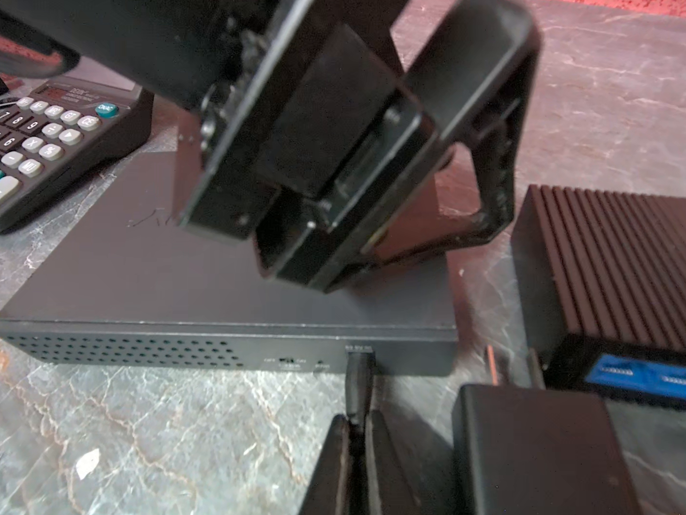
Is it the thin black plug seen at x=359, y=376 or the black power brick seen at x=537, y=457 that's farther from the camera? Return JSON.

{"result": "thin black plug"}

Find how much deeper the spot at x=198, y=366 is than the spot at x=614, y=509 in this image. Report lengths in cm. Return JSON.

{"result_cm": 5.8}

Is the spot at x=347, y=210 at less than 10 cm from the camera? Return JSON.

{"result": true}

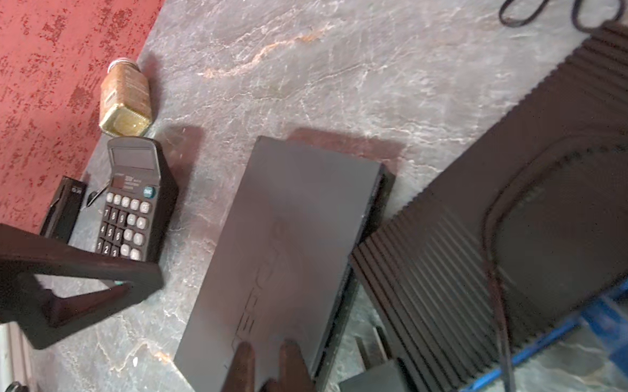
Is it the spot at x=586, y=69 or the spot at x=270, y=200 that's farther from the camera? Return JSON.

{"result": "spot at x=270, y=200"}

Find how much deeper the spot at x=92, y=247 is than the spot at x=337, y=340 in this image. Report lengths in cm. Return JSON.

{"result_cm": 21.9}

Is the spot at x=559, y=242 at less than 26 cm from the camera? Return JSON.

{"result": true}

